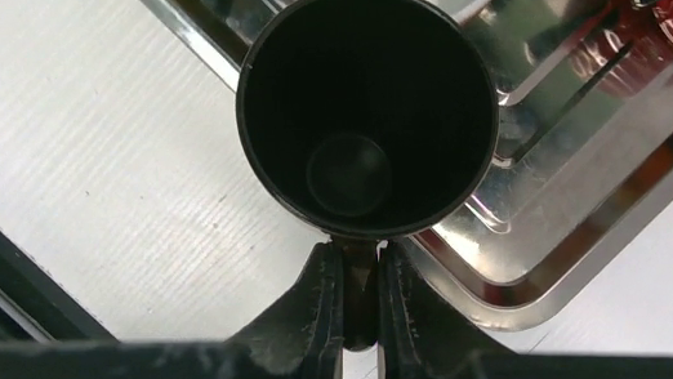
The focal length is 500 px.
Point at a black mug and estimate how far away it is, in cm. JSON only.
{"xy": [365, 101], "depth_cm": 16.8}
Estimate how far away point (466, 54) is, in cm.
13.4
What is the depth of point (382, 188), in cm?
17.8
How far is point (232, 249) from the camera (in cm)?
24.7
